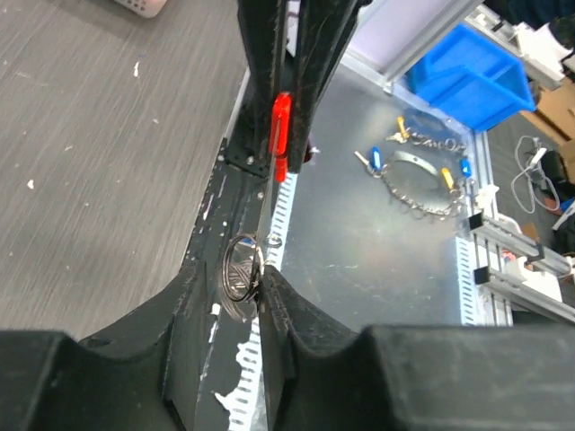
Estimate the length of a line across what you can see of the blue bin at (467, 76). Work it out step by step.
Physical size ≈ 18.4 cm
Opposite edges: (455, 117), (500, 47)
Apparent size = √((500 - 455)² + (117 - 47)²) = 83 px
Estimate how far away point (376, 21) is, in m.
0.74
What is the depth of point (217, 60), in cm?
63.1
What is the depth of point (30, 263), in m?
0.40
